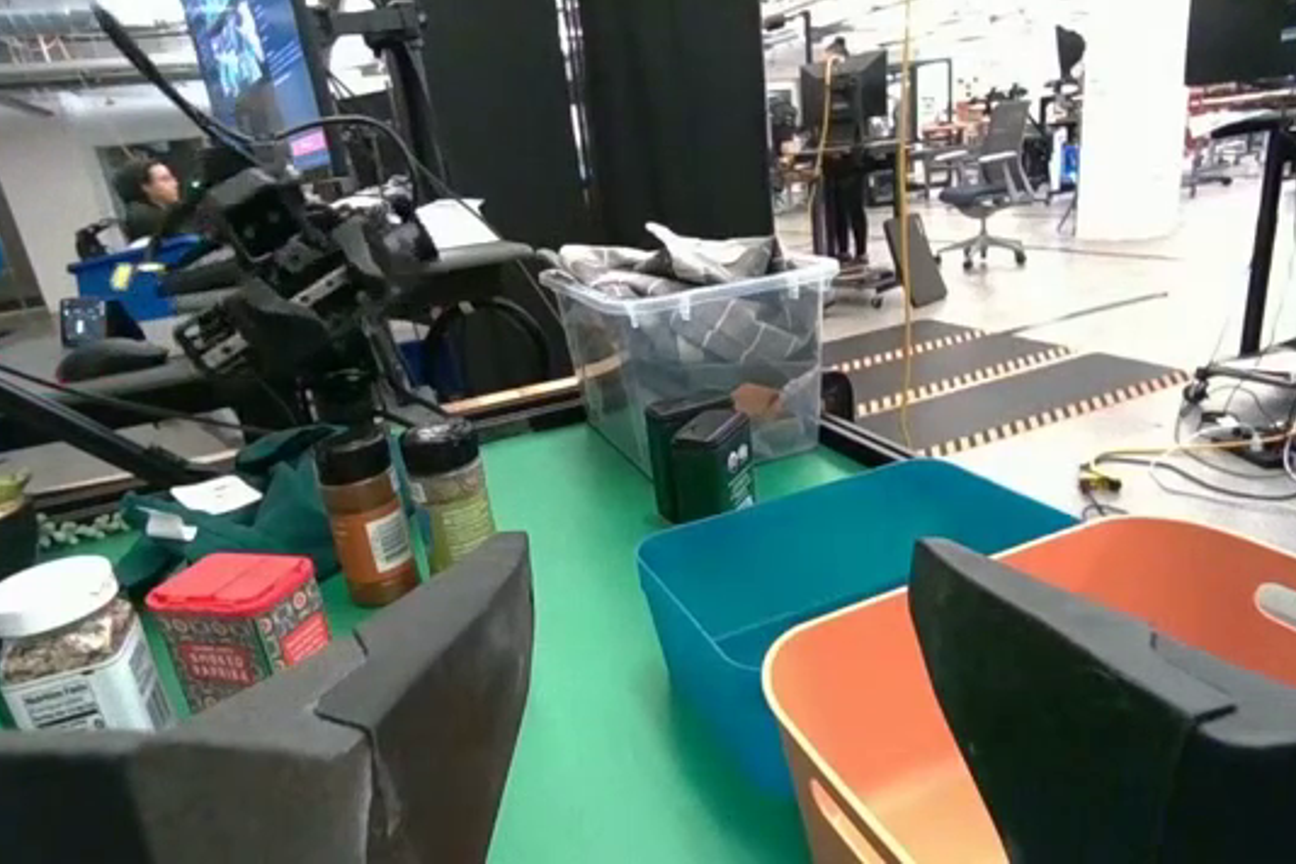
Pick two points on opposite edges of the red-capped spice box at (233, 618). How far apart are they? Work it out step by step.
Real span ≈ 7.3 cm
Endpoints: (171, 650), (314, 578)
Apparent span = sqrt((314 - 171)^2 + (650 - 578)^2) = 160 px
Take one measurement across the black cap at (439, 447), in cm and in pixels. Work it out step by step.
Real span ≈ 4.3 cm
Endpoints: (404, 455), (475, 440)
Apparent span = sqrt((475 - 404)^2 + (455 - 440)^2) = 73 px
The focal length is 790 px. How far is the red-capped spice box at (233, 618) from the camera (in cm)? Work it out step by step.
Depth = focal length * real span / apparent span = 790 * 7.3 / 160 = 36.0 cm
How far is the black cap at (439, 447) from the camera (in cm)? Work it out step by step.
Depth = focal length * real span / apparent span = 790 * 4.3 / 73 = 46.5 cm
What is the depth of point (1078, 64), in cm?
515.7
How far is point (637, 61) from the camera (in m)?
2.191
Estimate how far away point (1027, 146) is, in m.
5.417
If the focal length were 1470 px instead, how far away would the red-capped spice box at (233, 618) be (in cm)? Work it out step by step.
Depth = focal length * real span / apparent span = 1470 * 7.3 / 160 = 67.1 cm
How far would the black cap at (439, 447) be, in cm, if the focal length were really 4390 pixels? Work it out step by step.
Depth = focal length * real span / apparent span = 4390 * 4.3 / 73 = 258.6 cm
